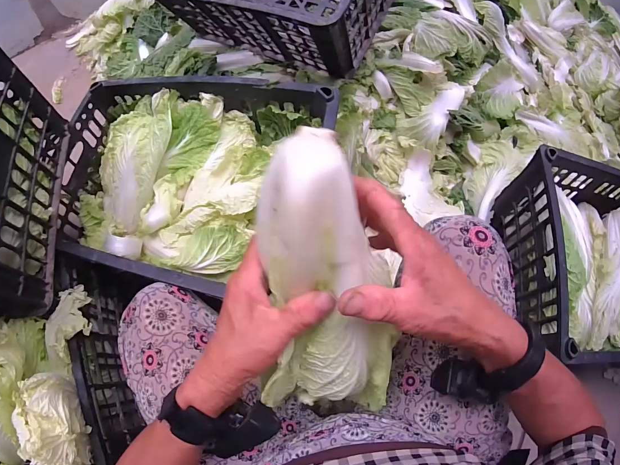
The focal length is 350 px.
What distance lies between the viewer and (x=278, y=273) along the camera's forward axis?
0.23 m

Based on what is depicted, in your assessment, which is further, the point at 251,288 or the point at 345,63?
the point at 345,63

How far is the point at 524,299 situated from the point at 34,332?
0.79 meters

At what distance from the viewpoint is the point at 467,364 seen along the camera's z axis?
265 mm

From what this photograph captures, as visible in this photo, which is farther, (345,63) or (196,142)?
(345,63)

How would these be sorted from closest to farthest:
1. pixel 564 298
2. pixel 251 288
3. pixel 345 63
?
1. pixel 251 288
2. pixel 564 298
3. pixel 345 63

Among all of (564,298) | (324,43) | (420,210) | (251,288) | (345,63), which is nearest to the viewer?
(251,288)

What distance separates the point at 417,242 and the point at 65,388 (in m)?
0.44

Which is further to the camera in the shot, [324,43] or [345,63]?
[345,63]

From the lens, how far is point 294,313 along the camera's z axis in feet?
0.76

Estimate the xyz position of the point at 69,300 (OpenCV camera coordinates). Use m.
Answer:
(-0.343, 0.094, 0.397)

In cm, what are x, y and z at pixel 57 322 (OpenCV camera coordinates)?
(-35.8, 12.5, 38.1)

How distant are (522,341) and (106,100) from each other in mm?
722

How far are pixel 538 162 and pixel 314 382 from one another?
490 millimetres

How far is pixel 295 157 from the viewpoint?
20.4 cm

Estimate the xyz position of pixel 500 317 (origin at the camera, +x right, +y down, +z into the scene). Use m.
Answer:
(0.143, 0.060, 0.223)

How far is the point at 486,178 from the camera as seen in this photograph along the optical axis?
705 millimetres

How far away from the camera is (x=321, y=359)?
259 mm

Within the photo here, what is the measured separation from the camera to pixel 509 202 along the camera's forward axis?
59.4 cm

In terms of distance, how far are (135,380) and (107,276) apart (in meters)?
0.30

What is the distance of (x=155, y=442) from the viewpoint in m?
0.22

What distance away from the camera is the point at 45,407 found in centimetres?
26.6

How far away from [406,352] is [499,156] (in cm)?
58.8
